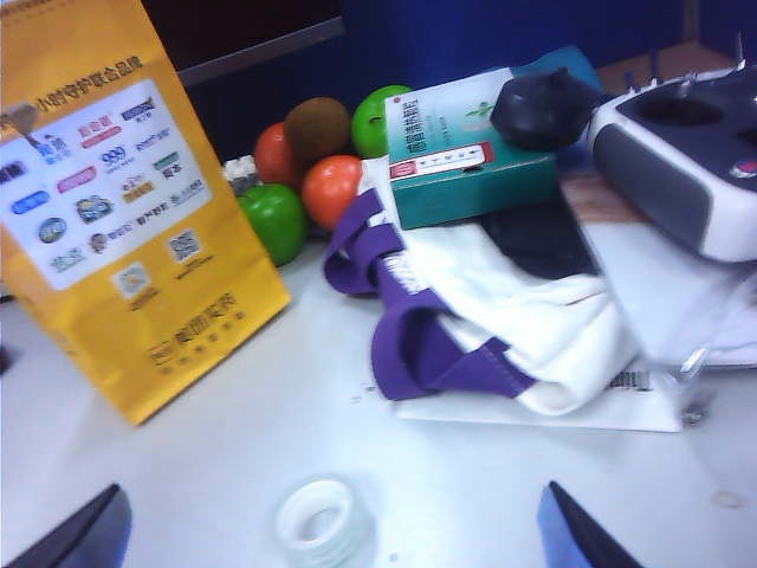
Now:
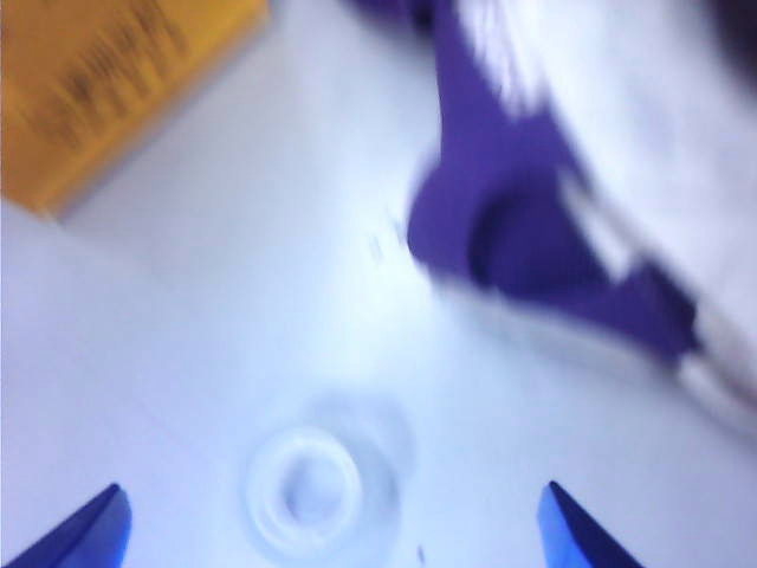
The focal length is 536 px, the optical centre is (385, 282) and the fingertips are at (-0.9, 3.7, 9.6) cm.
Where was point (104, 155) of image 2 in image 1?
[184, 384]
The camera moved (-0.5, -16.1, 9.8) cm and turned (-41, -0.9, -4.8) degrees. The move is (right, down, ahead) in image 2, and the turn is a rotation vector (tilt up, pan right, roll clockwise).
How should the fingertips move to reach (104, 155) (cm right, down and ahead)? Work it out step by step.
Match in image 1: (184, 384)
Lens distortion: small
Without the rotation = (184, 384) rotated by (41, 0.9, 4.8) degrees = (174, -51)
Parallax in y = -51 - 155 = -206 px
Pixels from centre = -51 - 282 = -333 px
Depth = (focal length * move down - pixels from centre * move ahead) / parallax = (536 * (-16.1) - (-333) * 9.8) / (-206) = (-8629.6 - (-3263.4)) / (-206) = -5366.2 / (-206) = 26.0 cm
Right of the camera ~ -13.4 cm
Down from the camera ~ -6.1 cm
From the fingertips = (right, down, depth) - fingertips = (-13.4, -6.1, 26.0) - (-0.9, 3.7, 9.6) = (-12.5, -9.8, 16.4) cm
Between the fingers? no
